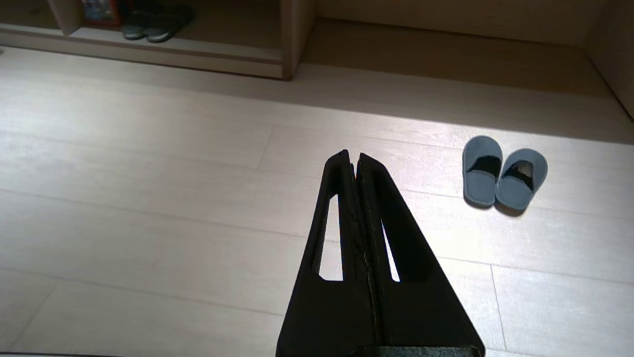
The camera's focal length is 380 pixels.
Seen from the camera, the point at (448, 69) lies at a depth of 141.5 cm.
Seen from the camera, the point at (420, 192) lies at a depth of 98.8 cm.
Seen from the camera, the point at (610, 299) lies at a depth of 79.1 cm.
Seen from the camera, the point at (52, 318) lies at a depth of 72.6 cm.
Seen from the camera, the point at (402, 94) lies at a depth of 128.9 cm.
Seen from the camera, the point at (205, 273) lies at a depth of 80.7 cm.
